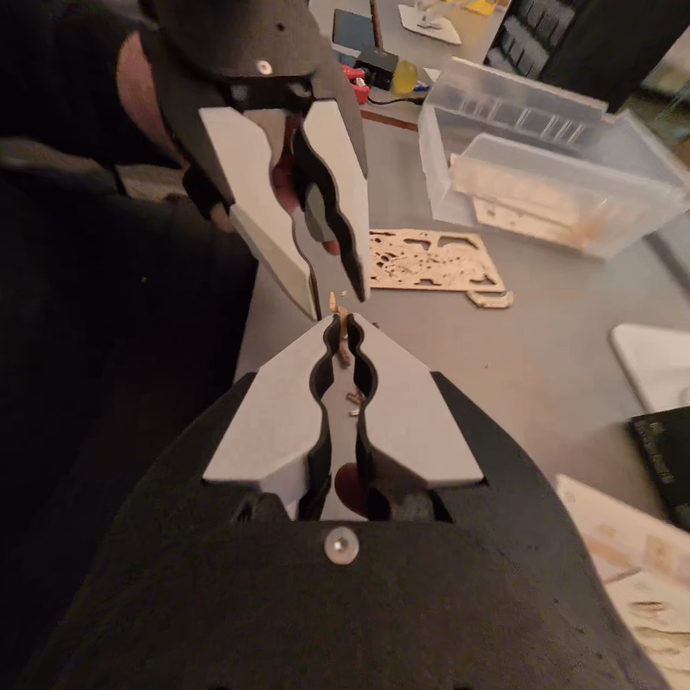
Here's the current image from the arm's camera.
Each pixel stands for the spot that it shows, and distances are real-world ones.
Question: Tell me the distance between the spot at pixel x=348, y=327 and the spot at pixel x=647, y=449. Answer in a sentence.
Answer: A straight line from the spot at pixel x=348, y=327 to the spot at pixel x=647, y=449 would be 0.303 m long.

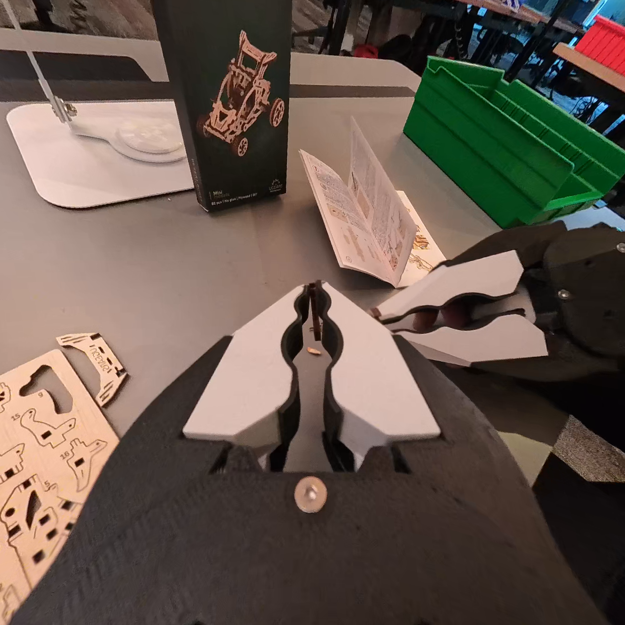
Question: Tell me the distance between the spot at pixel x=527, y=190 and the spot at pixel x=199, y=229. Answer in a sentence.
Answer: A straight line from the spot at pixel x=527, y=190 to the spot at pixel x=199, y=229 would be 0.412 m long.

